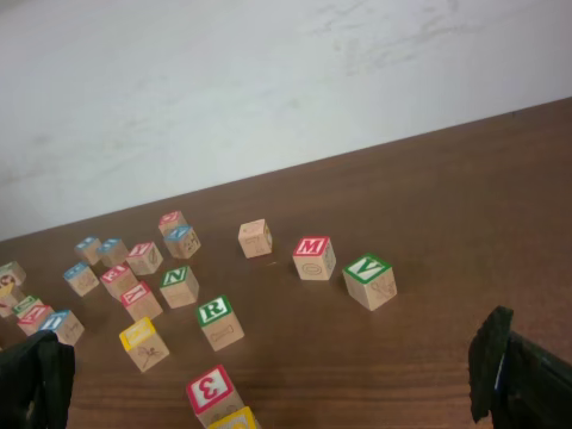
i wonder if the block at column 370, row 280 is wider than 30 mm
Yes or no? Yes
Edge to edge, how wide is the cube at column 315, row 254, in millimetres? 39
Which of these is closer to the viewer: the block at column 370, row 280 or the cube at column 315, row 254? block
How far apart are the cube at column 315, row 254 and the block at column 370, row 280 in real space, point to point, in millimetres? 67
